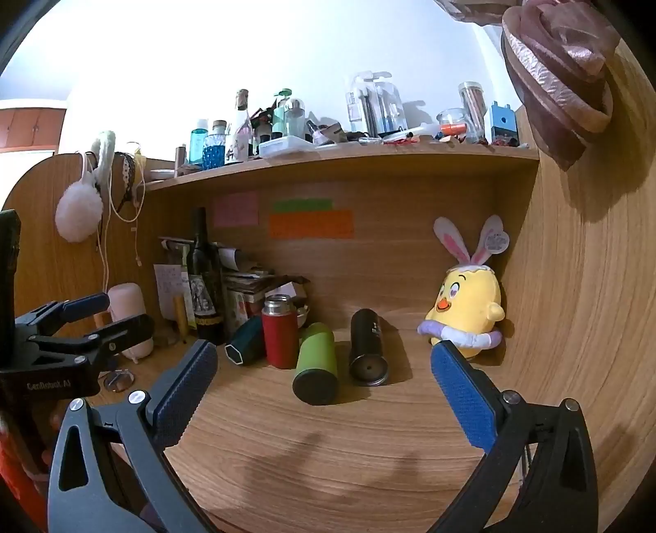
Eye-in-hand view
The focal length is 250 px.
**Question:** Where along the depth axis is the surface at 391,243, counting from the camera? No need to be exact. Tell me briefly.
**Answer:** I'd say 54cm.

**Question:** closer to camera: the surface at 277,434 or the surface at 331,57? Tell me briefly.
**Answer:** It looks like the surface at 277,434 is nearer.

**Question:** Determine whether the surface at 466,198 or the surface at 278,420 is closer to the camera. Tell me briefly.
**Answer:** The surface at 278,420, it seems.

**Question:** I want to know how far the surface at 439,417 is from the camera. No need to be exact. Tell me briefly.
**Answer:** I'd estimate 28cm.

